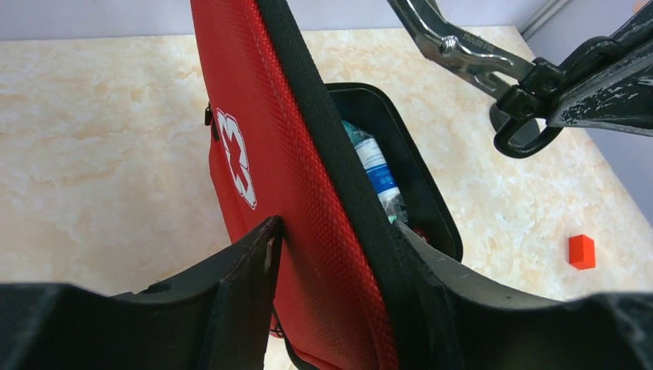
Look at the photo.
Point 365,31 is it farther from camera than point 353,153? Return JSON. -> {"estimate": true}
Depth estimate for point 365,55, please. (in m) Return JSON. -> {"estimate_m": 0.573}
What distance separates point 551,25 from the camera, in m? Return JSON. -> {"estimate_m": 0.791}
